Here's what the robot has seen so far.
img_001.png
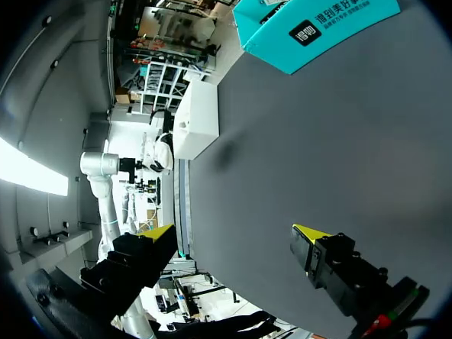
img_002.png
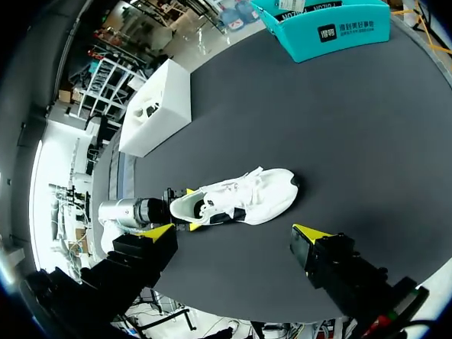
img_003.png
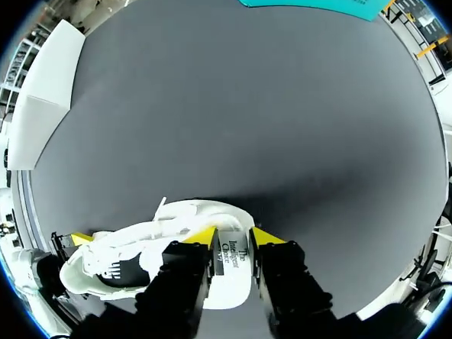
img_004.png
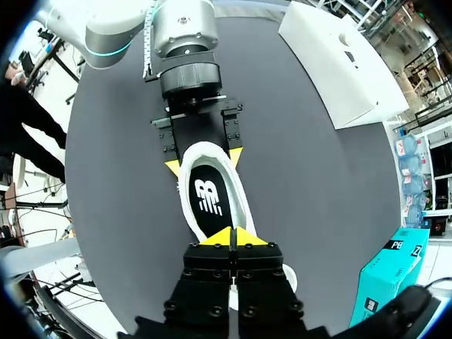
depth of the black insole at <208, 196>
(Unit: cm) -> about 23.0 cm
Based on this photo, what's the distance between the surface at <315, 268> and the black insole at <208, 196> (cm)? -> about 28.7 cm
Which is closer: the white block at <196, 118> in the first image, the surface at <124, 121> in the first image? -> the white block at <196, 118> in the first image
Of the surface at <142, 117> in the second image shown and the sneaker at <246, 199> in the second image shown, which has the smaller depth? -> the sneaker at <246, 199> in the second image shown
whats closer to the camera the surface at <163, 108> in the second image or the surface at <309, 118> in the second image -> the surface at <309, 118> in the second image
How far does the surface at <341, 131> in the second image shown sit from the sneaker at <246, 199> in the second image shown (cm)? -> about 25.7 cm
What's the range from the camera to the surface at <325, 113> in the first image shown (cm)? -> about 27.0 cm
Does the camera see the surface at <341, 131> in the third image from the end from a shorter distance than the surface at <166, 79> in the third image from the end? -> yep
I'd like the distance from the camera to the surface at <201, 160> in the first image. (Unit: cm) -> about 88.3 cm
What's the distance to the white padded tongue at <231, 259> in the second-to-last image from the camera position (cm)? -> about 11.2 cm
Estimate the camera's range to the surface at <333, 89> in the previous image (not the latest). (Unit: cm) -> about 16.6 cm
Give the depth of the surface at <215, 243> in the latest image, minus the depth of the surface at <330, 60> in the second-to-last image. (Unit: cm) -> -7.3 cm
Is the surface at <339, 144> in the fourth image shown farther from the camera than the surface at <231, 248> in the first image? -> nope
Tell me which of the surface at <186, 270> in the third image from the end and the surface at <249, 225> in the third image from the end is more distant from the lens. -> the surface at <186, 270> in the third image from the end
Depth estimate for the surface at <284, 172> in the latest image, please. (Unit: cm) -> about 28.9 cm
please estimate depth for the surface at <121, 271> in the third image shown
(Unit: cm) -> about 15.7 cm
